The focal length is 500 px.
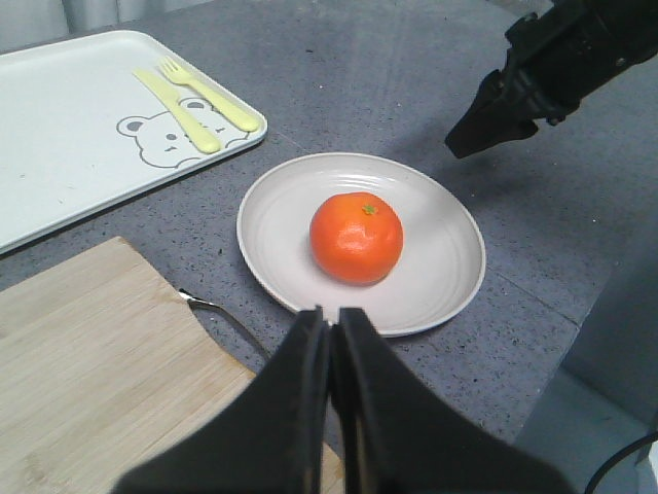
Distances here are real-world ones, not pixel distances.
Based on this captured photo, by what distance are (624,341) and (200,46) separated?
3.679 ft

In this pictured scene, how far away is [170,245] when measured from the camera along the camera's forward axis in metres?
0.397

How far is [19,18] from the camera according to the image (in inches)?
22.60

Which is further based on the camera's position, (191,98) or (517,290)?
(191,98)

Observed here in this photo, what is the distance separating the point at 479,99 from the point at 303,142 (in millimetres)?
204

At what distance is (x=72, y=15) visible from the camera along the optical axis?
0.632 metres

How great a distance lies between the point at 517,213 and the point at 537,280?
0.084m

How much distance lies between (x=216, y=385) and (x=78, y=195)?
0.711 feet

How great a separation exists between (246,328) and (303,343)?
0.260 m

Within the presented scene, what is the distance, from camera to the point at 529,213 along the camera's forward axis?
0.490 metres

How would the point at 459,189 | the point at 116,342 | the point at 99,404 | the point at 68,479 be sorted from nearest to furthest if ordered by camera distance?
the point at 68,479 → the point at 99,404 → the point at 116,342 → the point at 459,189

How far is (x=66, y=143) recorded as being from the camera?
0.462 m

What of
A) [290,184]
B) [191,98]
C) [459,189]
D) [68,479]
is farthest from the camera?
[191,98]

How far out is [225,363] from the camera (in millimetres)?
312

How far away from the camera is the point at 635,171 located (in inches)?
22.35

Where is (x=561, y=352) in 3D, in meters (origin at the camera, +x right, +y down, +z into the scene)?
(0.172, 0.095, 0.377)

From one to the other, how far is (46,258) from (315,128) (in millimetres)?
290

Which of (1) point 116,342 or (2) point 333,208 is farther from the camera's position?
(2) point 333,208

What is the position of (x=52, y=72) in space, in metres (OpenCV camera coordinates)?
(-0.296, -0.162, 0.543)

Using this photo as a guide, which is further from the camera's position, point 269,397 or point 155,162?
point 155,162

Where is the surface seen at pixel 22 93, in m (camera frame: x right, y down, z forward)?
(-0.308, -0.131, 0.509)

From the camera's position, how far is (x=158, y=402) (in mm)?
290

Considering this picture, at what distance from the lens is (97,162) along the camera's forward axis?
1.475ft
